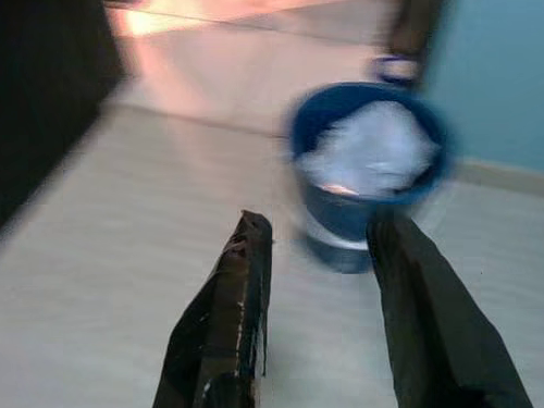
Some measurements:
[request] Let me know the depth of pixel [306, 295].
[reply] Estimated at 90.8cm.
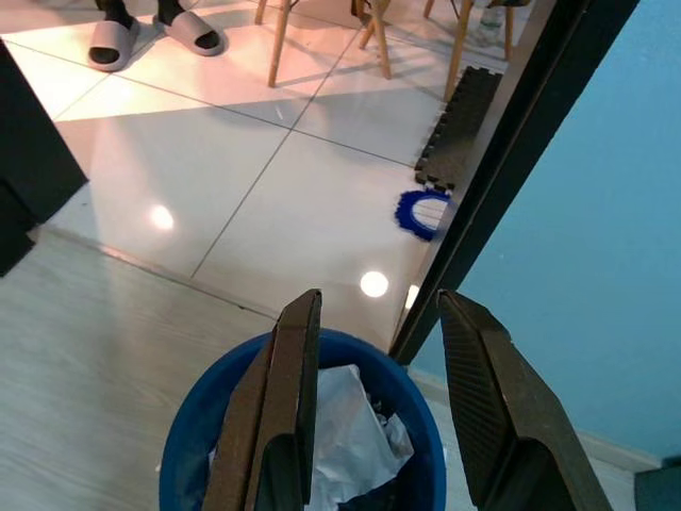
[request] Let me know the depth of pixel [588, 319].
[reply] Estimated at 45.0cm.
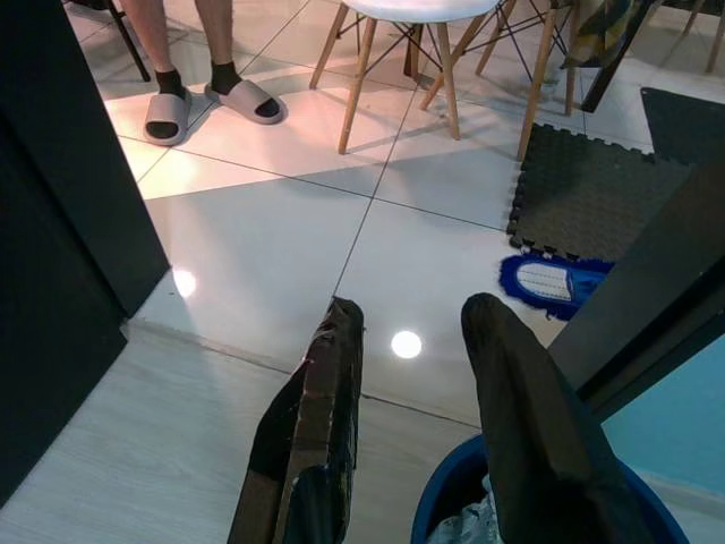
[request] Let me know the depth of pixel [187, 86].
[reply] Estimated at 143.7cm.
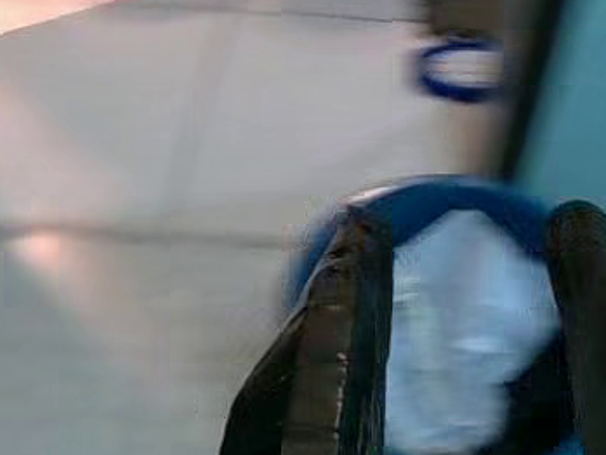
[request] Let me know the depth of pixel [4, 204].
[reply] Estimated at 107.9cm.
